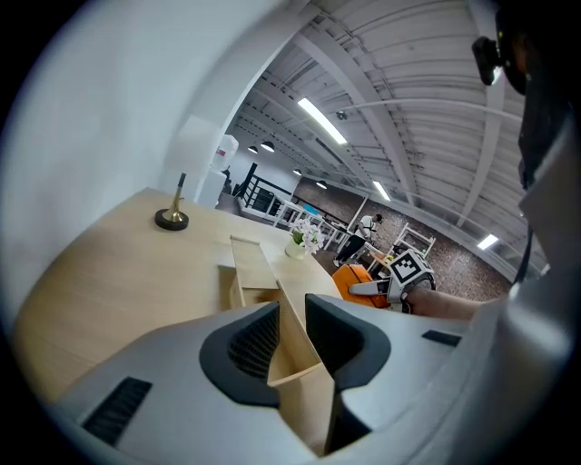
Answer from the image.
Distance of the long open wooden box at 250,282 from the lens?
The range from the camera to the long open wooden box at 250,282 is 0.30 meters.
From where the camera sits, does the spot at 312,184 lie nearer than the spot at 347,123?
no
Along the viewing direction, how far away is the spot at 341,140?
The scene depth at the spot at 341,140 is 2.08 meters.
